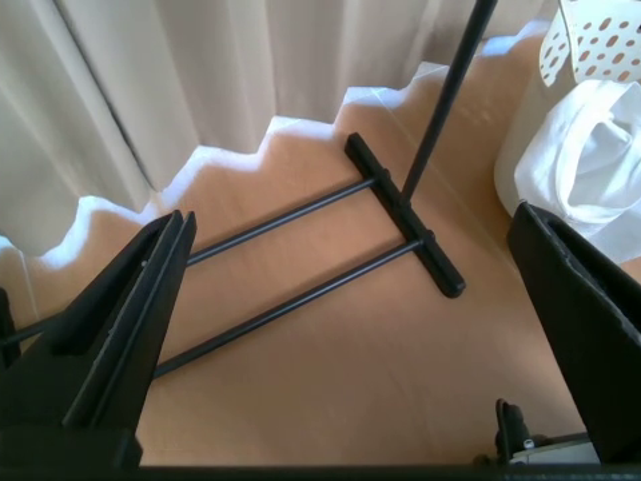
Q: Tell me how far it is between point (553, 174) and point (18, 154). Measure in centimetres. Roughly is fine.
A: They're about 79 centimetres apart.
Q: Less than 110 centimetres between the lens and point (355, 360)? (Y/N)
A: Y
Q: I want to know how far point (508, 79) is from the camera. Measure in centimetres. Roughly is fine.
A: Maybe 112 centimetres.
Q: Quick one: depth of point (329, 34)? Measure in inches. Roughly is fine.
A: Point (329, 34) sits about 30 inches away.
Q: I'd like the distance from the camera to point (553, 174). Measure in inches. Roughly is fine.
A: 24 inches from the camera.
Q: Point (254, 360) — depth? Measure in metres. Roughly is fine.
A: Close to 0.76 metres.
